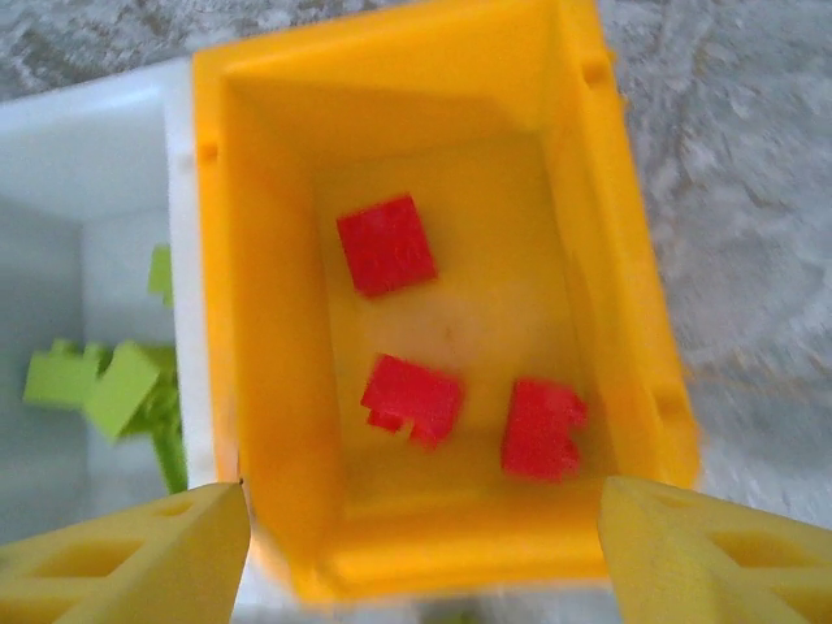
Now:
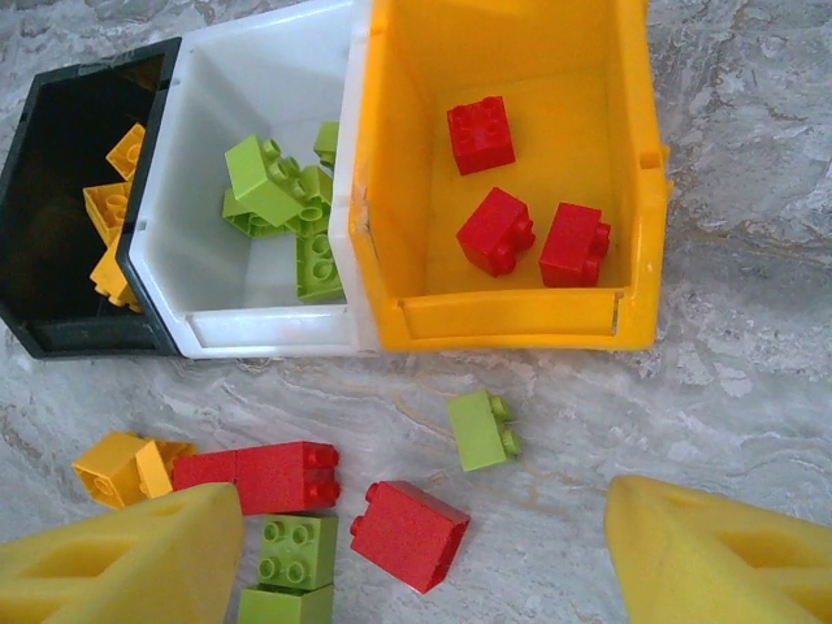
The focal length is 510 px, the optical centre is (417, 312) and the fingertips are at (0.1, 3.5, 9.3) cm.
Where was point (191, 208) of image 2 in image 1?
out of view
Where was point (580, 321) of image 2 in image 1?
[562, 557]
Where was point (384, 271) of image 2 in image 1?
[286, 544]
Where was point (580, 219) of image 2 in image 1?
[546, 403]
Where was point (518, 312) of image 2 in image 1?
[483, 557]
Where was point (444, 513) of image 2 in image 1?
out of view
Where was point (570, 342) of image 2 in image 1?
[549, 573]
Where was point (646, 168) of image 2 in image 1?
[665, 414]
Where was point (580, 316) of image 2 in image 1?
[562, 555]
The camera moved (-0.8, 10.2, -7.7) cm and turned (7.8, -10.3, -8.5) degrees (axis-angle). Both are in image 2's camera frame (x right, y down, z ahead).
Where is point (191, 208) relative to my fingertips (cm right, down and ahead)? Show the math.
Match in image 1: out of view, so can't triangulate
Estimated depth: about 27.9 cm
Right of the camera = (x - centre x) * depth / focal length = (191 - 417) * 27.9 / 510 = -12.4 cm
Down from the camera = (y - centre y) * depth / focal length = (208 - 312) * 27.9 / 510 = -5.7 cm
From the fingertips = (right, down, depth) - fingertips = (-12.4, -5.7, 27.9) - (0.1, 3.5, 9.3) = (-12.5, -9.2, 18.6) cm
Between the fingers? no
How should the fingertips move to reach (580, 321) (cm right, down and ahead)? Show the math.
Match in image 1: (562, 557)
Lens distortion: small
Without the rotation = (562, 557) rotated by (-7.8, 10.3, 8.5) degrees = (634, 700)
Shift in y = 700 - 321 = 379 px
Pixels from centre = 700 - 312 = 388 px
Depth = (focal length * move down - pixels from centre * move ahead) / shift = (510 * 10.2 - 388 * (-7.7)) / 379 = (5202 - (-2987.6)) / 379 = 8189.6 / 379 = 21.6 cm
Right of the camera = (x - centre x) * depth / focal length = (580 - 417) * 21.6 / 510 = 6.9 cm
Down from the camera = (y - centre y) * depth / focal length = (321 - 312) * 21.6 / 510 = 0.4 cm
From the fingertips = (right, down, depth) - fingertips = (6.9, 0.4, 21.6) - (0.1, 3.5, 9.3) = (6.8, -3.1, 12.3) cm
Between the fingers? no
